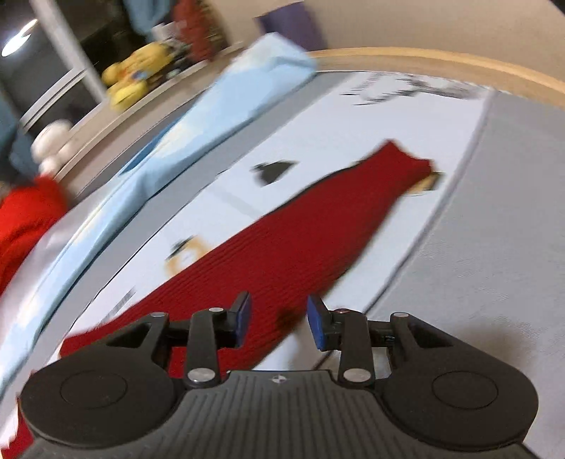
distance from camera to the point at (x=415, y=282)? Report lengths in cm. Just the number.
18.4
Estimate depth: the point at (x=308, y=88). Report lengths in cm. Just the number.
54.3
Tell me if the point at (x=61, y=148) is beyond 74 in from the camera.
No.
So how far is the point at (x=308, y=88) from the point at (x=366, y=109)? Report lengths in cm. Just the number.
22.2
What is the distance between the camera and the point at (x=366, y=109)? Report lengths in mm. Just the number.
383
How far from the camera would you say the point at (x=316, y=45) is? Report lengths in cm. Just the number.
89.2
